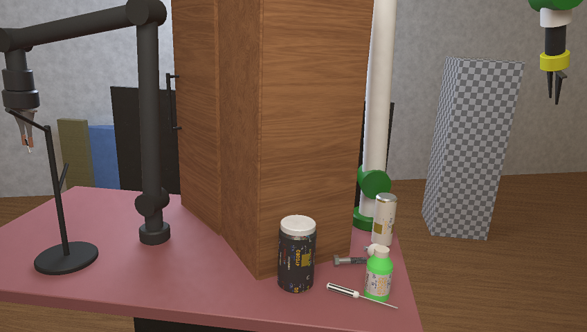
- Is the camera closer to the screwdriver at <350, 292> than to the can at <383, 218>? Answer yes or no.
- Yes
- Tell me the distance from the camera to the jar at <296, 253>. Report lengths in cm. Reply in plain English.
- Close to 78.8 centimeters.
- depth of the bottle at <378, 274>
Report lengths in cm. Reply in plain English.
- Close to 78.7 centimeters.
- Pixel <174, 153> is how far from the camera, in cm? Reply in plain English.
- Roughly 156.2 centimeters.
- From the camera, how far is pixel <187, 81>, in cm? Reply in plain English.
- I'd say 103.6 centimeters.
- Distance of pixel <300, 79> from the lens, in cm? Reply in plain English.
- I'd estimate 76.5 centimeters.
- Camera-to-pixel <324, 14> range, in cm? Reply in plain English.
- 75.1 centimeters, roughly.
